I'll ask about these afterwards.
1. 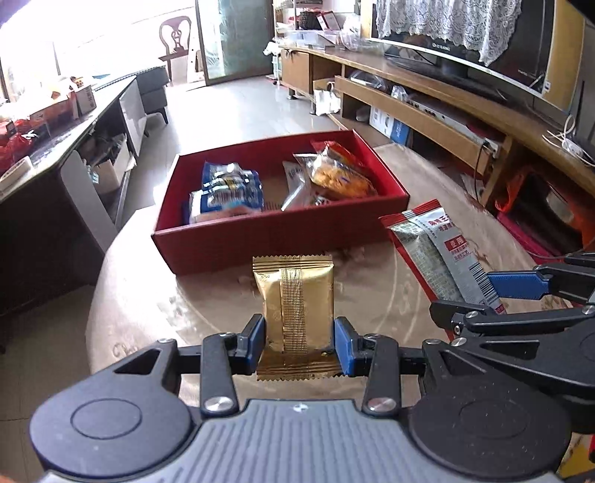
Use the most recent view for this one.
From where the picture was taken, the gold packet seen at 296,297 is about 151 mm away.
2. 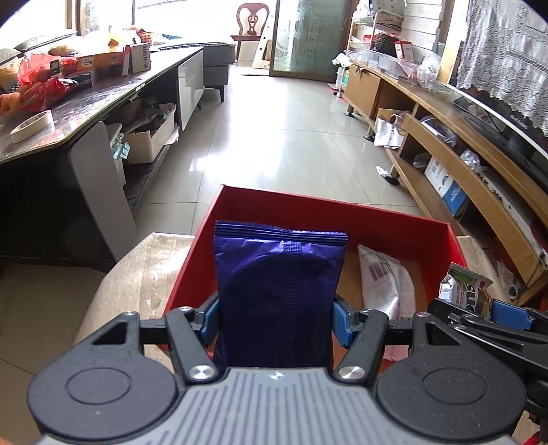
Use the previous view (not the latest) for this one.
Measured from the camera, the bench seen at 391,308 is 269 mm away.
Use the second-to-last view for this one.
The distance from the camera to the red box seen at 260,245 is 291 mm.
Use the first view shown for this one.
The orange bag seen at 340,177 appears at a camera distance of 314 mm.
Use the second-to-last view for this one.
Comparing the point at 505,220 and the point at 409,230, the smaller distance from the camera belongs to the point at 409,230.
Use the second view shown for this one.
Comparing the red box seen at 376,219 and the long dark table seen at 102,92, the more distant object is the long dark table.
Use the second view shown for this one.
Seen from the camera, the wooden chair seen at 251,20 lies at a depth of 2364 mm.
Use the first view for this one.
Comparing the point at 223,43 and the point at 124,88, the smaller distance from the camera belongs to the point at 124,88.
